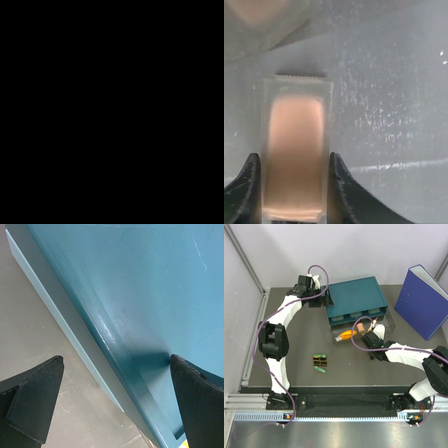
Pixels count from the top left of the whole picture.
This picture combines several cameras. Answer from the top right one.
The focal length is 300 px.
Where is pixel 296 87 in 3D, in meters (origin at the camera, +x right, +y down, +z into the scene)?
(-0.019, -0.012, 0.139)

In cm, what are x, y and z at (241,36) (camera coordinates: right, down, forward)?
(-5.0, -4.0, 15.6)

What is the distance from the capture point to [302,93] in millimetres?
139

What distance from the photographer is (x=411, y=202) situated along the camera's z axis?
178 mm

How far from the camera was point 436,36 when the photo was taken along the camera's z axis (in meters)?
0.17

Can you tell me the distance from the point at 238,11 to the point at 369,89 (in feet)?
0.27

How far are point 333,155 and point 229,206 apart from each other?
0.229 feet

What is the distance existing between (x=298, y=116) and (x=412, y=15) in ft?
0.28

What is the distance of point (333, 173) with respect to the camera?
0.378 feet

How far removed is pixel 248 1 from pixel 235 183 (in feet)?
0.33

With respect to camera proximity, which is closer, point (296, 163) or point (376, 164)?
point (296, 163)

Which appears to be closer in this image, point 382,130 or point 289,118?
point 289,118

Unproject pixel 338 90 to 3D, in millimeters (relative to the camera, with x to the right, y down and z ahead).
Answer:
(1, -12, 166)

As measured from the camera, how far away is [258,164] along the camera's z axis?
0.12 meters

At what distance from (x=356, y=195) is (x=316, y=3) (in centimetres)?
10.8

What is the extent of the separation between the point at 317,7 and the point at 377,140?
0.08 m

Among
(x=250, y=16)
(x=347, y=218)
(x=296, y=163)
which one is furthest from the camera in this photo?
(x=250, y=16)

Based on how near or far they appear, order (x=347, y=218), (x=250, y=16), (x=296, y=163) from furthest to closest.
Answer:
(x=250, y=16), (x=296, y=163), (x=347, y=218)

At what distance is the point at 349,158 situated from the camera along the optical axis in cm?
17.1

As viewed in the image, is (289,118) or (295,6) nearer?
(289,118)

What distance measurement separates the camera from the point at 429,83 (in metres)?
0.17

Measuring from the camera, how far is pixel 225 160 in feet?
0.53

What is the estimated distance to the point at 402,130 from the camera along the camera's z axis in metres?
0.17
